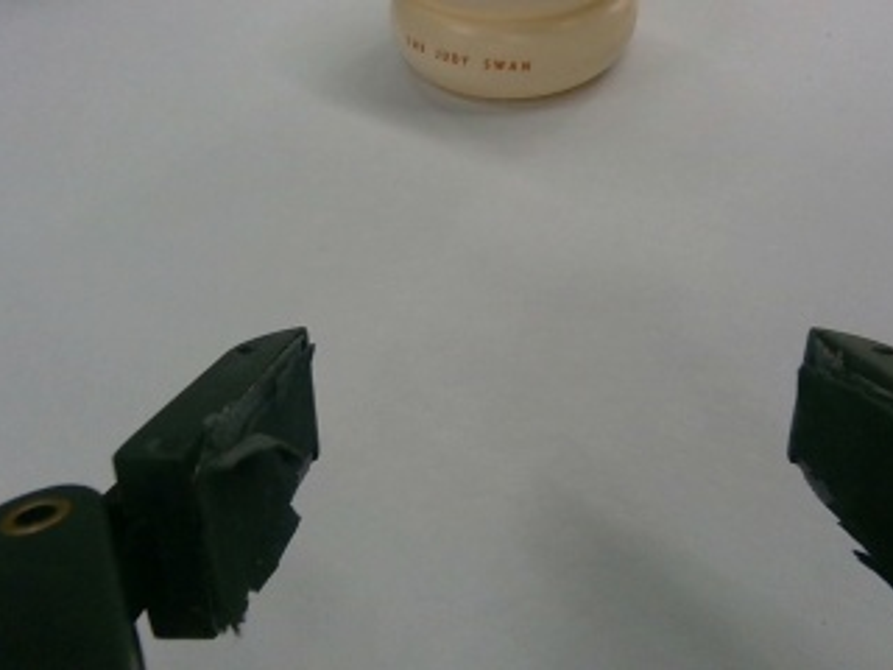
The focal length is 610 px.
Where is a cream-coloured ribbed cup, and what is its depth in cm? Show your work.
Location: (506, 48)
Edges: (403, 48), (623, 48)
Size in pixels = 623 - 403 = 220 px
Actual size ≈ 8.7 cm
Distance = focal length * actual size / size in pixels = 610 * 8.7 / 220 = 24.1 cm
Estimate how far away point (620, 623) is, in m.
0.134
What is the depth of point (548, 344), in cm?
17.8
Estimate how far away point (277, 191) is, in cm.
22.3
